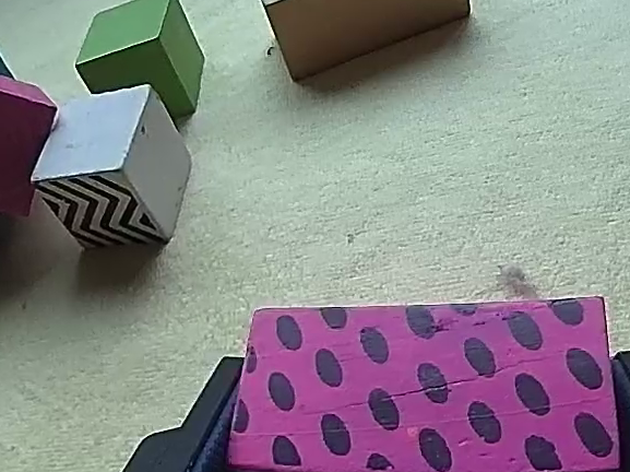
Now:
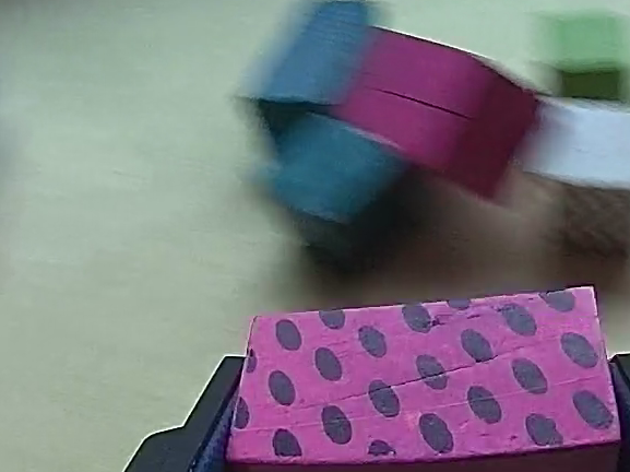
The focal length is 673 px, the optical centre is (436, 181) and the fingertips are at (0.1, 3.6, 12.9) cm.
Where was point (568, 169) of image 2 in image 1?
[52, 167]
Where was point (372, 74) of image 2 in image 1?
out of view
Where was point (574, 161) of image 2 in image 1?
[61, 157]
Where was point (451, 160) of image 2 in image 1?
out of view
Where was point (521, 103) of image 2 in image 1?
[44, 109]
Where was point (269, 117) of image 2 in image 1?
out of view
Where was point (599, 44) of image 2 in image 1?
[140, 28]
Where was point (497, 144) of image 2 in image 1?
[28, 156]
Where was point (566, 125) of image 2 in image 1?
[67, 122]
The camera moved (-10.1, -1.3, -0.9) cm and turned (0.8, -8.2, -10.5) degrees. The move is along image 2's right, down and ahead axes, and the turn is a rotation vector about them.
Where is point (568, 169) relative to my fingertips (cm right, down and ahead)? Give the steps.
In image 1: (52, 167)
Lens distortion: too large to triangulate
Estimated depth ≈ 16.4 cm
Right of the camera = (x - centre x) * depth / focal length = (568 - 436) * 16.4 / 673 = 3.2 cm
Down from the camera = (y - centre y) * depth / focal length = (169 - 181) * 16.4 / 673 = -0.3 cm
Offset = (right, down, depth) - fingertips = (3.2, -0.3, 16.4) - (0.1, 3.6, 12.9) = (3.1, -3.9, 3.5) cm
Between the fingers? no
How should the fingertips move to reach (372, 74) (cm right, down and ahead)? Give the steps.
In image 1: out of view, so can't triangulate
Estimated depth ≈ 19.5 cm
Right of the camera = (x - centre x) * depth / focal length = (372 - 436) * 19.5 / 673 = -1.9 cm
Down from the camera = (y - centre y) * depth / focal length = (74 - 181) * 19.5 / 673 = -3.1 cm
Offset = (right, down, depth) - fingertips = (-1.9, -3.1, 19.5) - (0.1, 3.6, 12.9) = (-2.0, -6.7, 6.6) cm
Between the fingers? no
